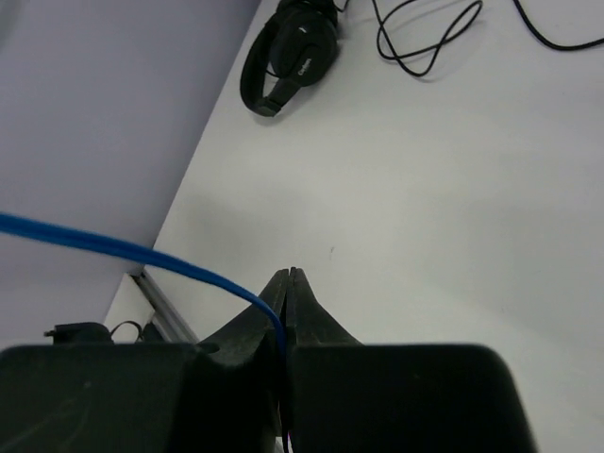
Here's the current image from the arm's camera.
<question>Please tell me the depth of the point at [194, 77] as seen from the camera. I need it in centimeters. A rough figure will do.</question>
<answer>I'd say 72 centimeters.</answer>
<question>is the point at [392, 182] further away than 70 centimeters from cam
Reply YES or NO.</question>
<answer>NO.</answer>
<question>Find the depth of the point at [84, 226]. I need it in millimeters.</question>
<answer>Looks like 681 millimeters.</answer>
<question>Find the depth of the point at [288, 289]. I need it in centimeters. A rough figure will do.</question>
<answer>Approximately 12 centimeters.</answer>
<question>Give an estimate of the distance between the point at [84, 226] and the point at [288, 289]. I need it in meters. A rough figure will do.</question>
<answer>It's about 0.69 meters.</answer>
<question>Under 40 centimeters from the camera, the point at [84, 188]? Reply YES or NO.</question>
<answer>NO.</answer>
